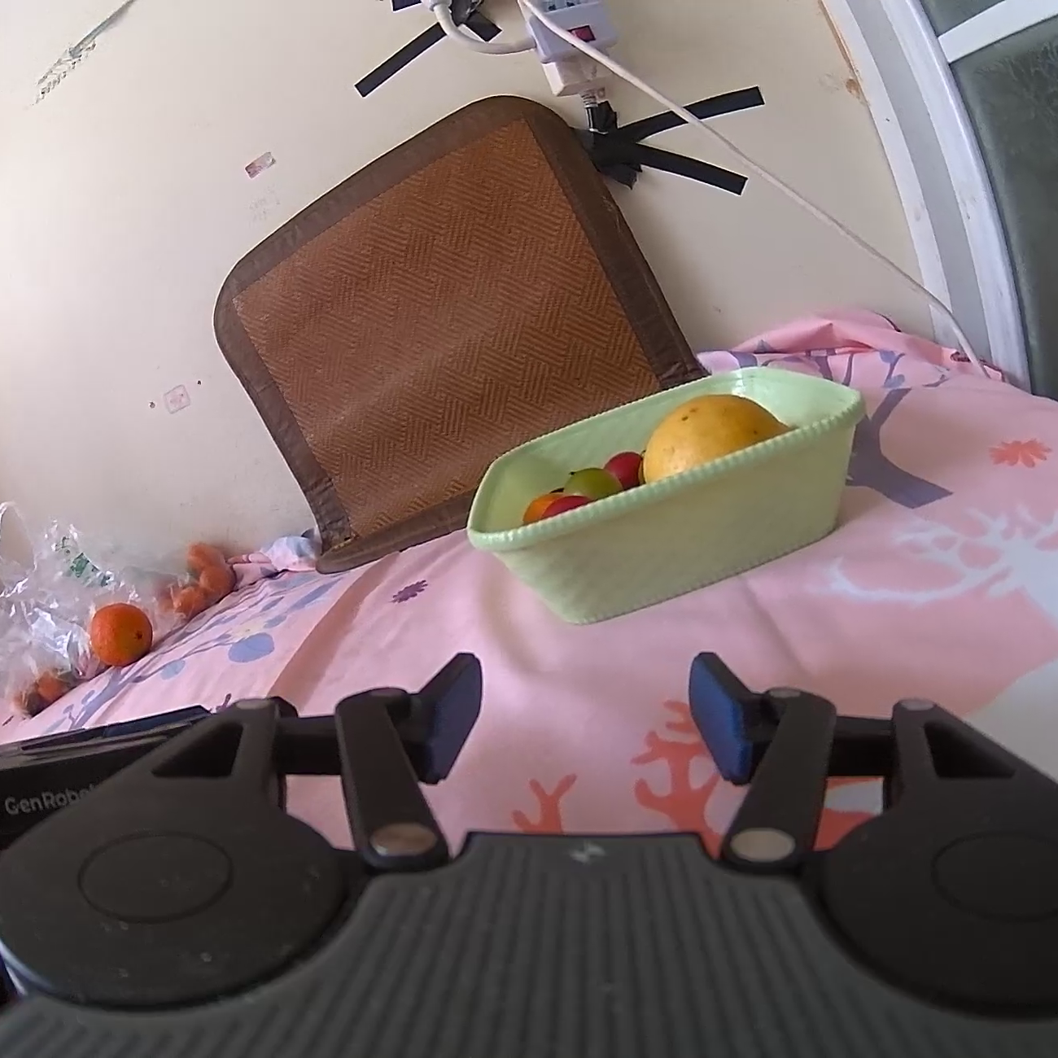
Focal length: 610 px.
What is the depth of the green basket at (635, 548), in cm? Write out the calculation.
Actual size ≈ 14.5 cm
Edge pixels: (496, 555), (854, 427)
Size in the image = sqrt((854 - 496)^2 + (555 - 427)^2) = 380 px
Depth = focal length * actual size / size in the image = 610 * 14.5 / 380 = 23.3 cm
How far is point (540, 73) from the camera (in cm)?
42.4
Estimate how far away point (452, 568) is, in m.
0.379
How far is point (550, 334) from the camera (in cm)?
49.2
